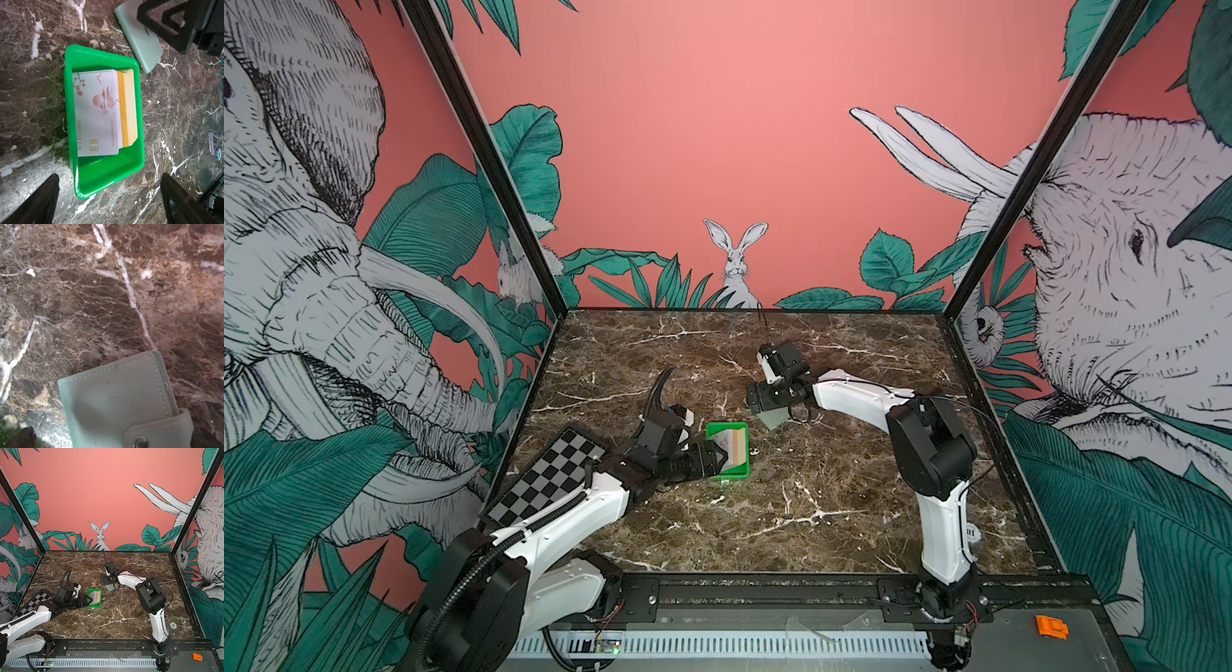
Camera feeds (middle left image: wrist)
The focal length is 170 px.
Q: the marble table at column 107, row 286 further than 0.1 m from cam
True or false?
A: true
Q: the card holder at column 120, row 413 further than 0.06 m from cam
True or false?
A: true
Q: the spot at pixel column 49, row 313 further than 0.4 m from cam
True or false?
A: false
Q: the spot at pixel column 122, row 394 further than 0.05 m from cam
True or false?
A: true
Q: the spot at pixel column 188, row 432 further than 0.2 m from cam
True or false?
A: false
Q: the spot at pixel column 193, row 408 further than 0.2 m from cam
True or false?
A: false
